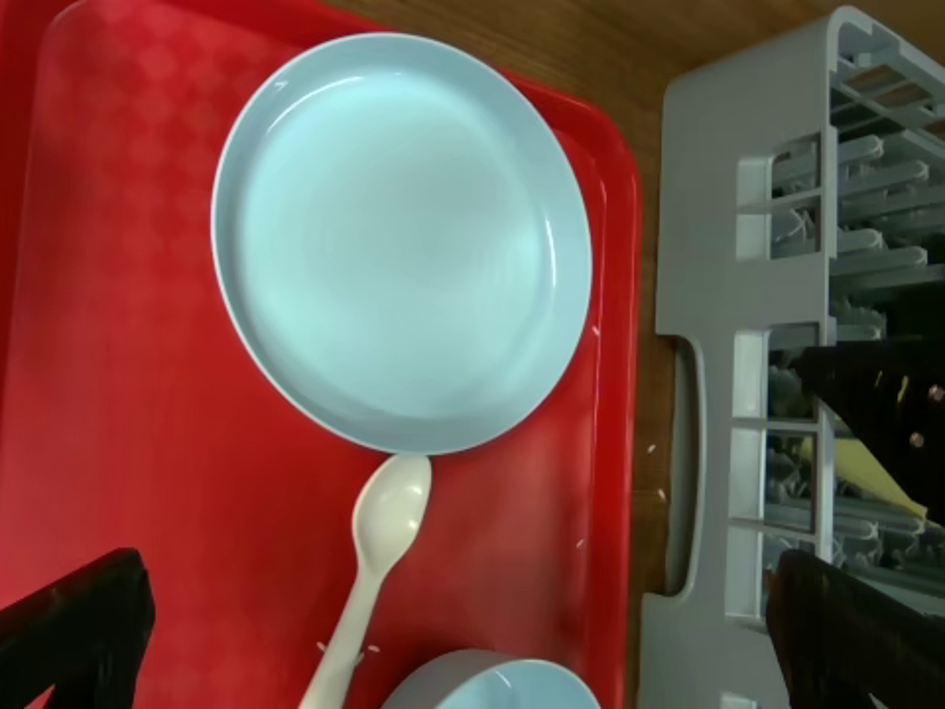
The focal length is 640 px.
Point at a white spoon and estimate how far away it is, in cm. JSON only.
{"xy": [392, 501], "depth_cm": 28.0}
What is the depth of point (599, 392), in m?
0.355
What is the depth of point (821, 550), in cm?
29.6
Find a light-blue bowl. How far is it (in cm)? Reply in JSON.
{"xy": [400, 239], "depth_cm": 29.5}
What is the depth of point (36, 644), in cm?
7.0
